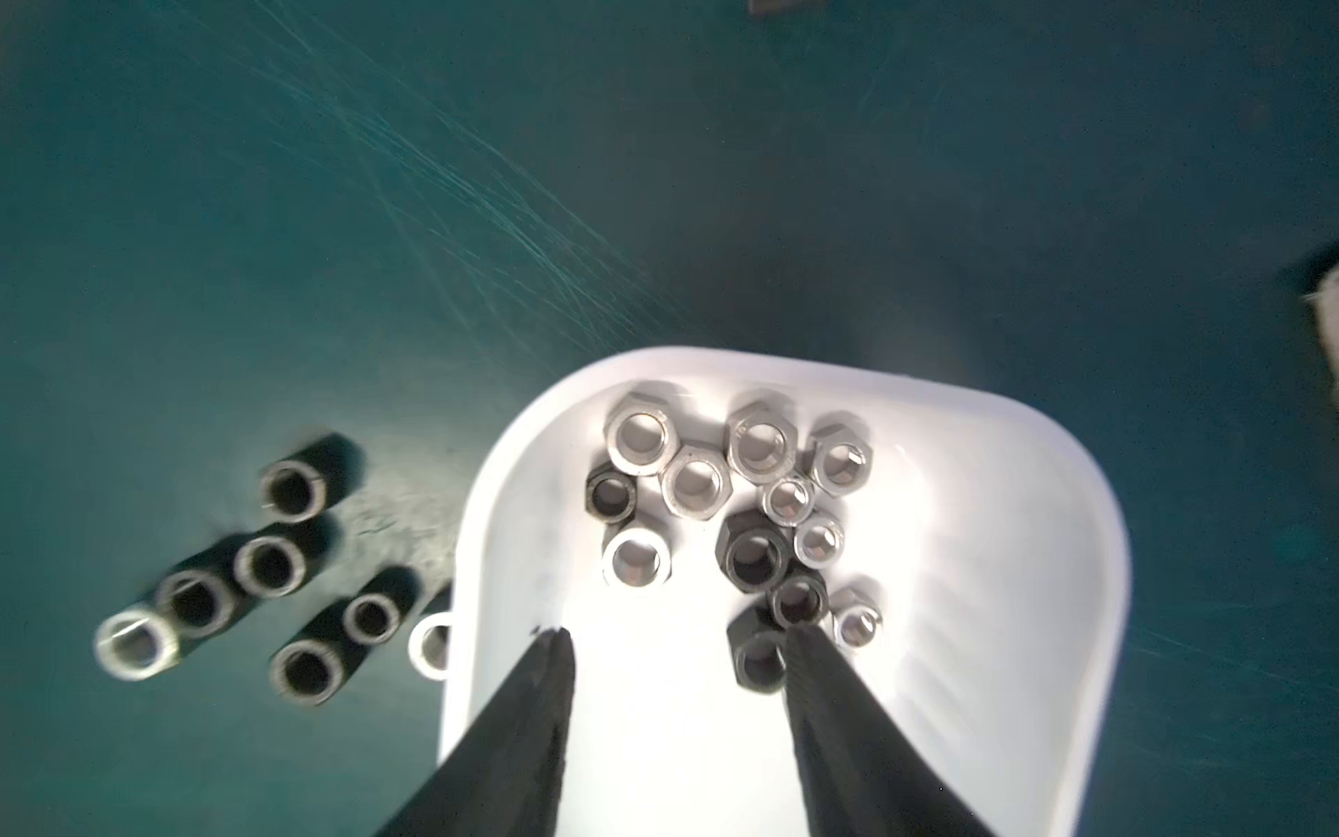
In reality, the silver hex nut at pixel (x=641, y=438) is 0.024 metres wide.
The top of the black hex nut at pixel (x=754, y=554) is 0.016 metres above the table.
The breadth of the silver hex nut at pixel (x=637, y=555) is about 0.023 metres.
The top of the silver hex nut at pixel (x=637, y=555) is 0.016 metres above the table.
